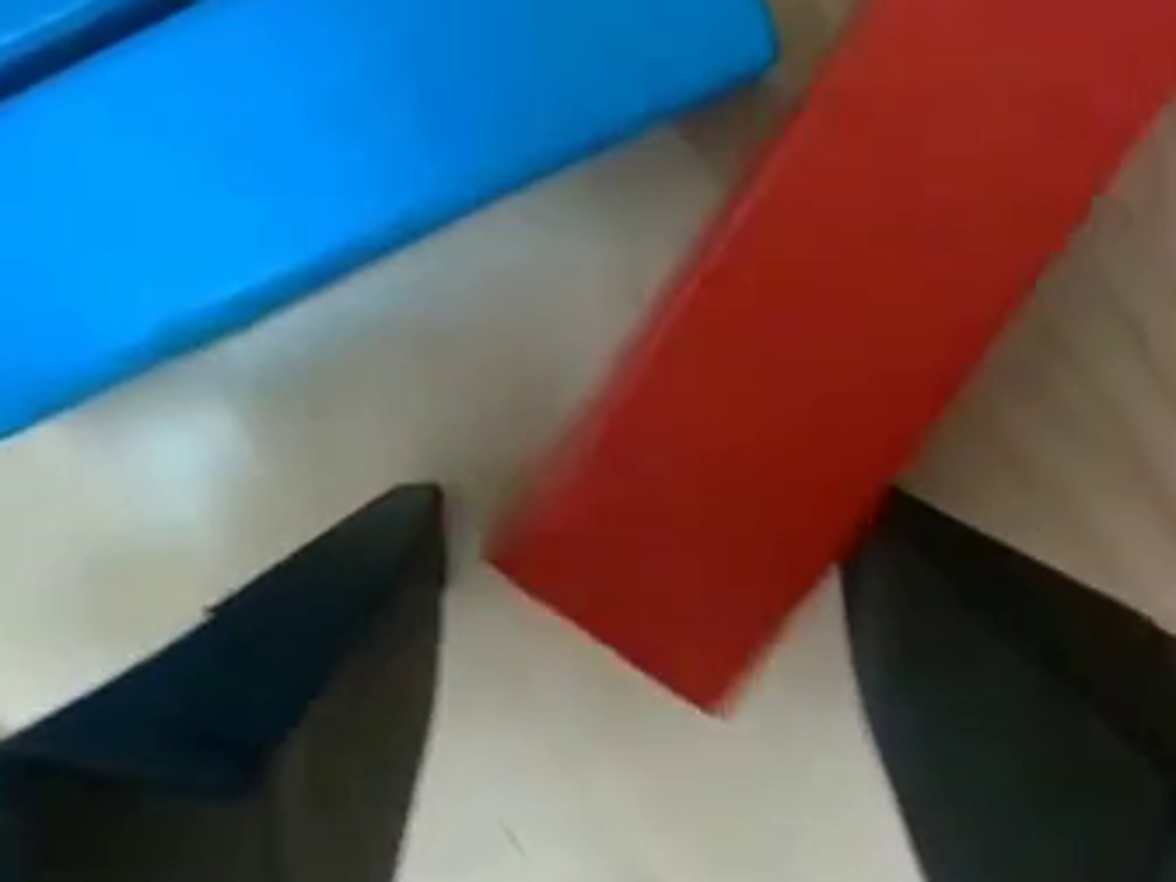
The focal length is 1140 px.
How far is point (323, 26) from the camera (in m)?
0.089
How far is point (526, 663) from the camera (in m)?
0.110
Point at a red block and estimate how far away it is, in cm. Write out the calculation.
Pixel: (866, 358)
Opposite edges: (748, 183), (986, 355)
Size in the image = √((986 − 748)² + (355 − 183)²) = 294 px
True size ≈ 2.4 cm
Distance from the camera = focal length × true size ÷ size in the image = 1140 × 2.4 ÷ 294 = 9.3 cm
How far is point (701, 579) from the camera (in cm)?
9.3
